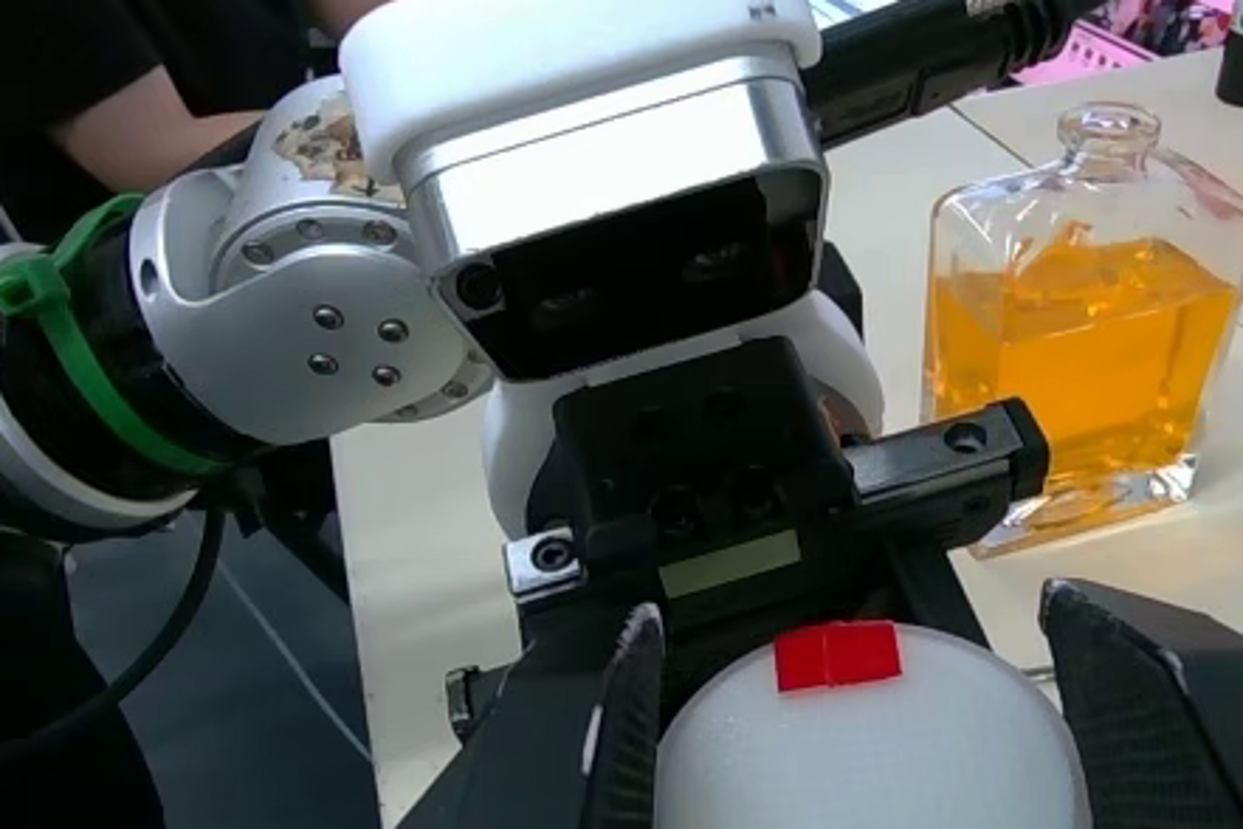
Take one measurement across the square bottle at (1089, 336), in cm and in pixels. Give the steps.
Physical span ≈ 14.3 cm
Opposite edges: (1081, 532), (1099, 104)
Span in the image = √((1099 - 1081)² + (532 - 104)²) = 428 px
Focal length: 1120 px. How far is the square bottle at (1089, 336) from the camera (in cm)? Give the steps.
Depth = focal length × physical span / span in the image = 1120 × 14.3 / 428 = 37.4 cm
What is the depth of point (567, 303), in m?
0.110
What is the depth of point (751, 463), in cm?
13.4
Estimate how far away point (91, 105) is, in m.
0.780
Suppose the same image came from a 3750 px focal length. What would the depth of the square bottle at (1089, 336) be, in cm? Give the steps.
Depth = focal length × physical span / span in the image = 3750 × 14.3 / 428 = 125.3 cm
